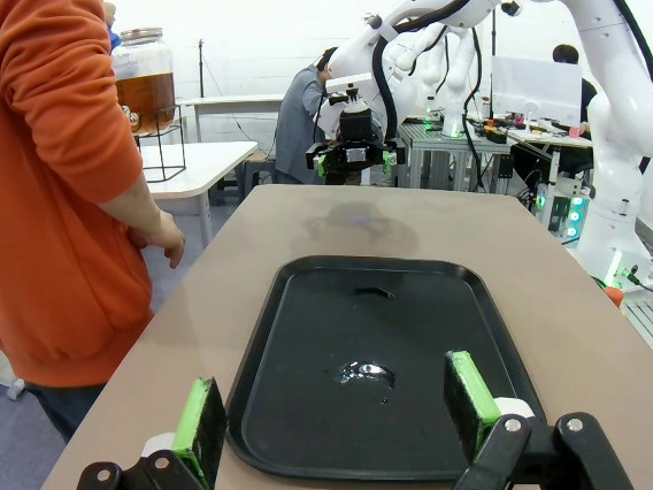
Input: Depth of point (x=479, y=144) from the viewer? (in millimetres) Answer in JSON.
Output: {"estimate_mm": 2331}
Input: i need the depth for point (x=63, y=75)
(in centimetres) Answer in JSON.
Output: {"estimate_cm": 31.5}
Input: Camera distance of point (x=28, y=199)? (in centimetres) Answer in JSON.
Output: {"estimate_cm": 37.6}
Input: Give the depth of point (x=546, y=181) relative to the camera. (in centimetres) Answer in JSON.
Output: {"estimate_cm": 248.8}
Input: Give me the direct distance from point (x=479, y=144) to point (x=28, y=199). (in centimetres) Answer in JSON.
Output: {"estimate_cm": 238.8}
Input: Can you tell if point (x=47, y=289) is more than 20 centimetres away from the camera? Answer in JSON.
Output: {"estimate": true}
